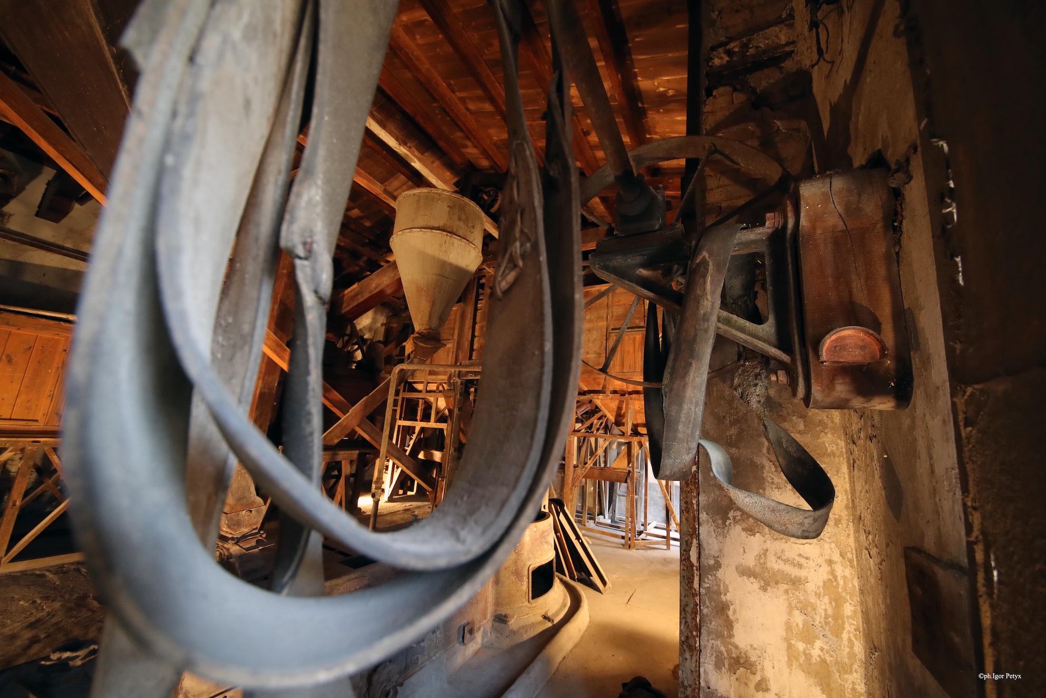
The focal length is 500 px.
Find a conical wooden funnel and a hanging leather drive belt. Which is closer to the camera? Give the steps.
Conical wooden funnel: pixel (435, 254), depth ~ 337.4 cm
Hanging leather drive belt: pixel (695, 346), depth ~ 136.1 cm
Depths: 136.1 < 337.4
Answer: hanging leather drive belt
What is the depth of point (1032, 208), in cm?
101.1
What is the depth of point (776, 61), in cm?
203.4
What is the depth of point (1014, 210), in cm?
103.0
